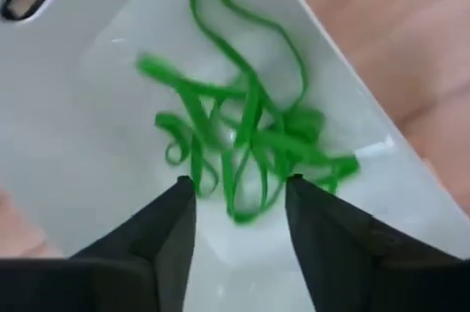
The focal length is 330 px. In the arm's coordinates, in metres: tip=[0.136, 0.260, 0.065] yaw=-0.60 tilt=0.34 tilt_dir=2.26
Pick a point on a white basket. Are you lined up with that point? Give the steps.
White basket: at (52, 103)
Where the gripper would land: (269, 145)
Error right in the image ≈ -0.114 m
Error up in the image ≈ 0.018 m
Image right, in the arm's axes = (cos(yaw), sin(yaw)) = (cos(-0.60), sin(-0.60)) = (0.825, -0.565)
Image up, in the arm's axes = (-sin(yaw), cos(yaw)) = (0.565, 0.825)
Move = error right * image right + error up * image up = -0.114 * (0.825, -0.565) + 0.018 * (0.565, 0.825) = (-0.084, 0.079) m
Goal = tip + move = (0.136, 0.260) + (-0.084, 0.079) = (0.052, 0.339) m
Distance to move = sqrt((-0.084)^2 + 0.079^2) = 0.115 m
Lined up (within 0.02 m)? 0.115 >= 0.02, so no
